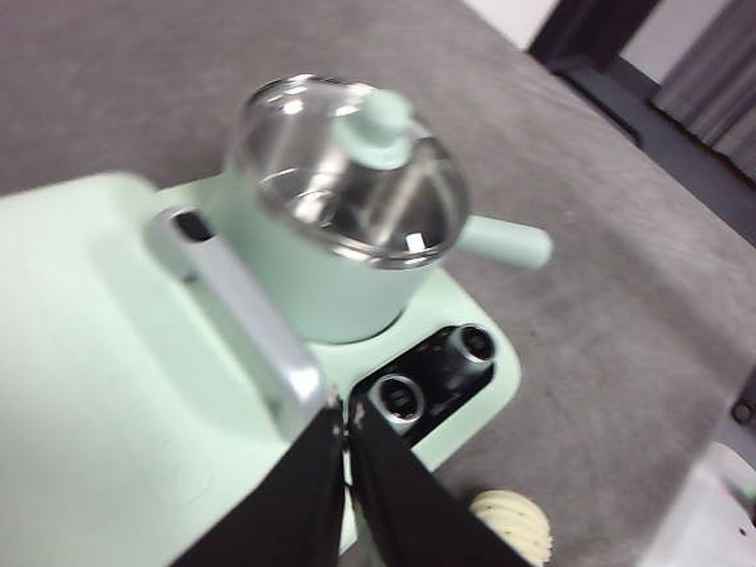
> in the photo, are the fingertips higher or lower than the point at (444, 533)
Higher.
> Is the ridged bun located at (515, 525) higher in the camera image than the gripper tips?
No.
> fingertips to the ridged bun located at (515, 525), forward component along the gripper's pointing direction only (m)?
0.197 metres.
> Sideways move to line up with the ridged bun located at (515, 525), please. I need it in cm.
10.6 centimetres right.
